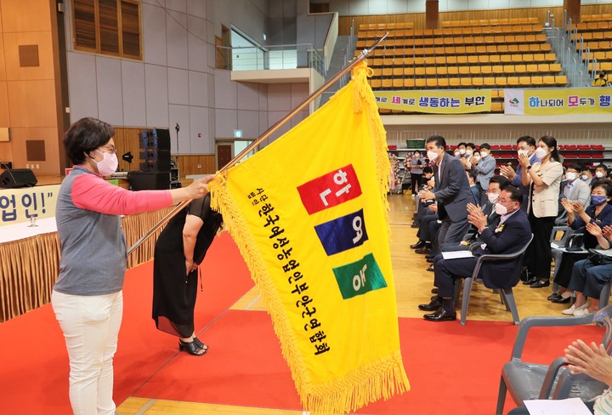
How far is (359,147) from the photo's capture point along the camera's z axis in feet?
7.44

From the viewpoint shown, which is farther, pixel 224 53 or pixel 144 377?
pixel 224 53

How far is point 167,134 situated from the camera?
9195 mm

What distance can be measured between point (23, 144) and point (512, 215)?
11.6m

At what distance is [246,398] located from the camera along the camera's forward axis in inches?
112

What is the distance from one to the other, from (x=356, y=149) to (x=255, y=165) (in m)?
0.49

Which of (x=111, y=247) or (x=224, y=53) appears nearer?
(x=111, y=247)

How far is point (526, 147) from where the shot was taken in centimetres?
561

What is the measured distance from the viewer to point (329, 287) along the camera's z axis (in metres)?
2.29

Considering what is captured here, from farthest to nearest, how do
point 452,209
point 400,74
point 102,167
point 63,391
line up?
1. point 400,74
2. point 452,209
3. point 63,391
4. point 102,167

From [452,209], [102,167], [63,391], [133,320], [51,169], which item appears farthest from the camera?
[51,169]

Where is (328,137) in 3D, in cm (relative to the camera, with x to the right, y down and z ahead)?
(11, -34, 228)

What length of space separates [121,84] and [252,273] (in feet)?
38.2

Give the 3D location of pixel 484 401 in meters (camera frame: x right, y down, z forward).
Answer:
(1.04, 1.14, 2.77)

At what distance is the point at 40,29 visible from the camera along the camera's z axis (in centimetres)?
1117

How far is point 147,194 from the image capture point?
2.13 meters

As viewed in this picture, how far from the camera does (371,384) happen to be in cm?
231

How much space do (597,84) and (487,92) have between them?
2.91 m

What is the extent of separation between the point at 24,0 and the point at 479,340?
12493mm

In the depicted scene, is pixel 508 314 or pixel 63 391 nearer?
pixel 63 391

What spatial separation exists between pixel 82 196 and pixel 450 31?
1778 cm

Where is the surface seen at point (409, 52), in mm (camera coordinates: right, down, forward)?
(3575, -5370, 16359)

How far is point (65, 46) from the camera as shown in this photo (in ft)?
37.1
